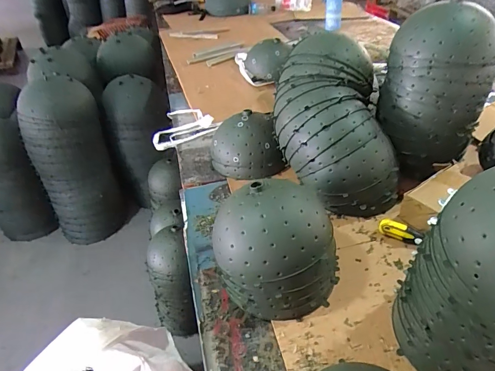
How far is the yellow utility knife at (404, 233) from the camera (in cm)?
69.6
